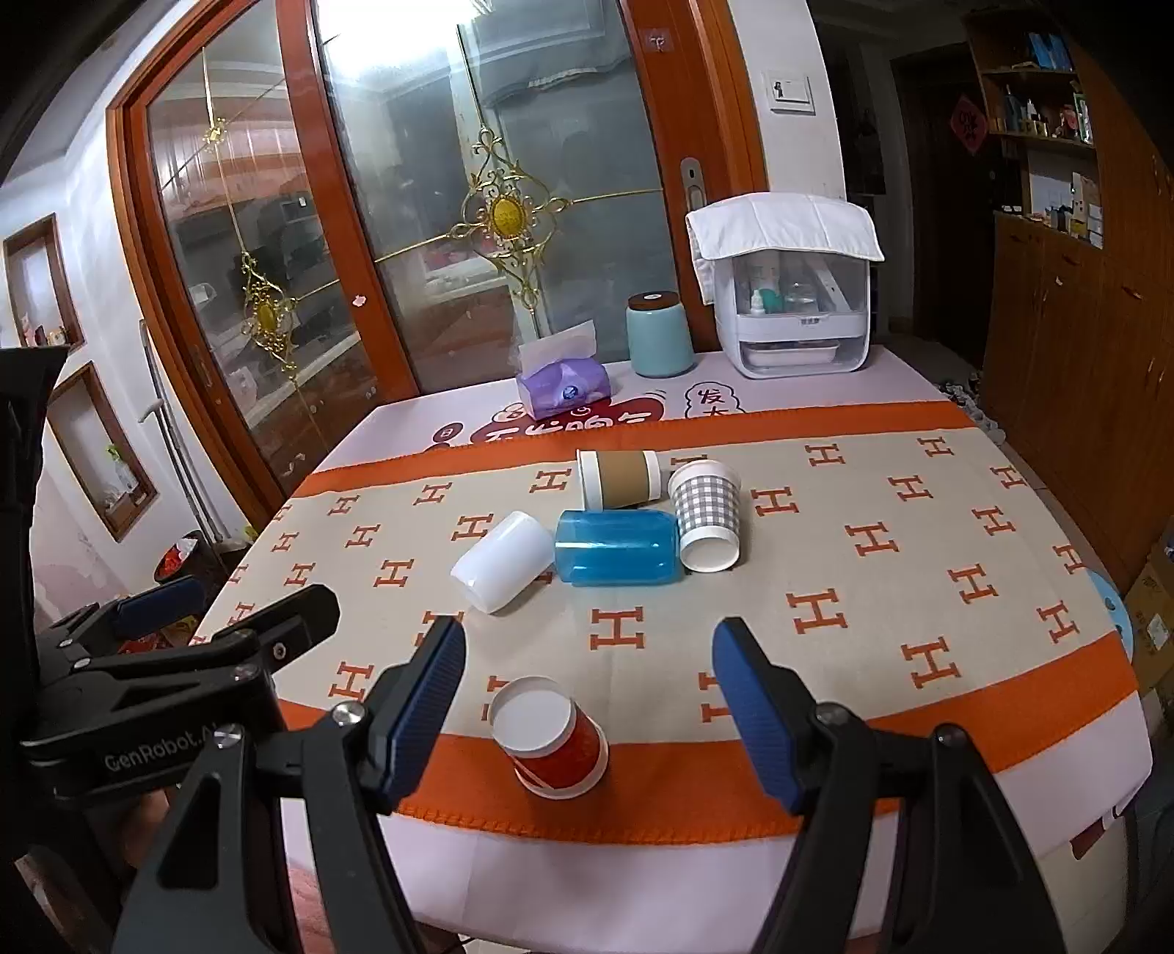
Q: Would `dist(the pale teal canister) > dist(the white cup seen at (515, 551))` evaluate to true, with dist measured from the camera?
A: yes
Q: If the only one of the white cup and the pale teal canister left unmoved is the one nearest the lens, is the white cup left unmoved?
A: yes
